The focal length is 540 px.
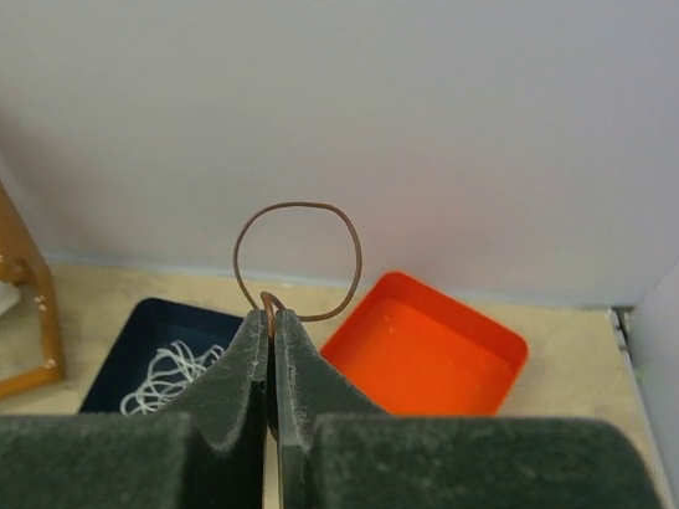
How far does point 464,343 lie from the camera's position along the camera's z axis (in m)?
0.669

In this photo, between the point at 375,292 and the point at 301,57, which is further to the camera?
the point at 375,292

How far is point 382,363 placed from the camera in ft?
2.111

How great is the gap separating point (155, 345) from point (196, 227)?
0.503 ft

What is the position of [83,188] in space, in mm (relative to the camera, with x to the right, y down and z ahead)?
(-303, -79, 609)

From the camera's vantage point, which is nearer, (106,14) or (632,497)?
(632,497)

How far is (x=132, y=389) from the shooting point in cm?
59.4

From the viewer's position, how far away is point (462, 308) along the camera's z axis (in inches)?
25.33

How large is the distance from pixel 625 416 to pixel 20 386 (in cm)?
66.8

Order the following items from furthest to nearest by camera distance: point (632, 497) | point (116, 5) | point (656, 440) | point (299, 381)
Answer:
point (656, 440)
point (116, 5)
point (299, 381)
point (632, 497)

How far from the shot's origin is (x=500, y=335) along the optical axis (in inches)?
24.96

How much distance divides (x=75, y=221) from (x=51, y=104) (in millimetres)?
181

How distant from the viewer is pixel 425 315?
68.9 cm

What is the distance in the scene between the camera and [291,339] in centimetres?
11.6

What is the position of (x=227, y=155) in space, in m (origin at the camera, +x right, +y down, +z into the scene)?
(-0.119, -0.104, 0.563)

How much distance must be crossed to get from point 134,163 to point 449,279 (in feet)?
1.343

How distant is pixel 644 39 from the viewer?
0.461m

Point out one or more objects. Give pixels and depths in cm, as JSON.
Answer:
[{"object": "navy tray", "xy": [125, 355], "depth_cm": 59.4}, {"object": "orange tray", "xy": [423, 343], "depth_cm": 66.5}]
